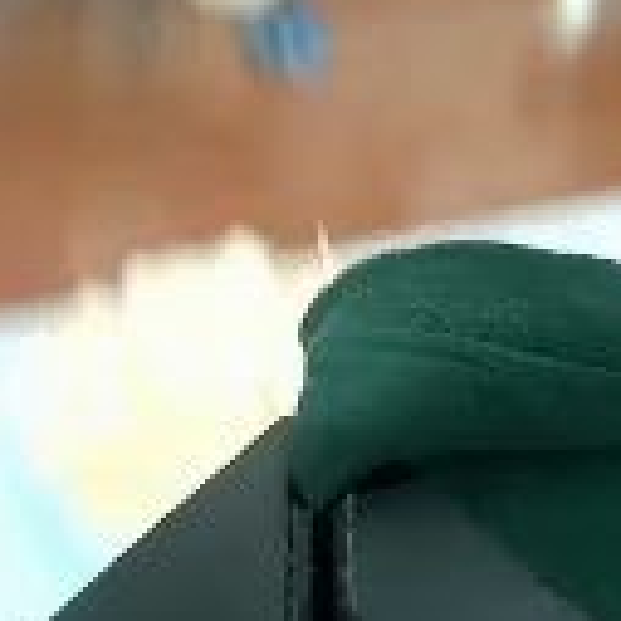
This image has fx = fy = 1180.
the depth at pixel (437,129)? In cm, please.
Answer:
About 113.3 cm.
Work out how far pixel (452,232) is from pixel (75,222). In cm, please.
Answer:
About 32.0 cm.
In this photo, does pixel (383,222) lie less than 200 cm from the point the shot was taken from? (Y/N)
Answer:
Y.
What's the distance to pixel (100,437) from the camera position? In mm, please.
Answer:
About 735 mm.
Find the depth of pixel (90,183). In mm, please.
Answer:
About 992 mm.
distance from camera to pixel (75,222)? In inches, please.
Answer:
About 37.5 in.
